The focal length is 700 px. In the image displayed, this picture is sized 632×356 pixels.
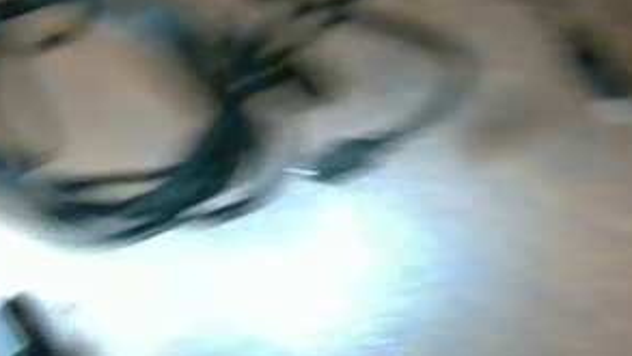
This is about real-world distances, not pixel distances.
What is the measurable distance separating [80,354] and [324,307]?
0.915 feet

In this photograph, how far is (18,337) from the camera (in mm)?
533

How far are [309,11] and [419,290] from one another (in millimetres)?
122

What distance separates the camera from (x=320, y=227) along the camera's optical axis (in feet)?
0.951

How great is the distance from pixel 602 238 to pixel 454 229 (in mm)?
52

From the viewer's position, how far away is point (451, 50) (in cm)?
23.5

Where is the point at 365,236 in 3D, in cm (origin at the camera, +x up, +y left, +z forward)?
(-2.2, -1.9, 27.0)

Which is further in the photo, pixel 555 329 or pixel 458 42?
pixel 458 42

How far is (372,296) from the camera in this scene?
0.880 feet

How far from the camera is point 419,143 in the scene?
0.247m

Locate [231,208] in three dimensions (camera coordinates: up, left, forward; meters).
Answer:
(-0.015, 0.041, 0.339)

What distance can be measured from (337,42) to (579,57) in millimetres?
103

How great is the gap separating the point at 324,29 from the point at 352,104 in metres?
0.035

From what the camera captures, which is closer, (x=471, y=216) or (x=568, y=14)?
(x=568, y=14)

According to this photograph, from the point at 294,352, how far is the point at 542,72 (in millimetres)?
162

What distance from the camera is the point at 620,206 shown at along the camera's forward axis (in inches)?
7.67

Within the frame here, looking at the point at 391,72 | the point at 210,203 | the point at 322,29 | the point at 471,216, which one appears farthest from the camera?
the point at 210,203

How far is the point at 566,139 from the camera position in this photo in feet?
0.676

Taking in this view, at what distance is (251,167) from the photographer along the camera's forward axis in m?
0.327

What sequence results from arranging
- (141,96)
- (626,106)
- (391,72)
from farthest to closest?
(141,96)
(391,72)
(626,106)

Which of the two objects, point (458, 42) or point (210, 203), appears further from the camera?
point (210, 203)

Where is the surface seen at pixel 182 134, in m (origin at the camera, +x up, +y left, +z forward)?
(0.023, 0.072, 0.374)

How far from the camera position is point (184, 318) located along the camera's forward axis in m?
0.378
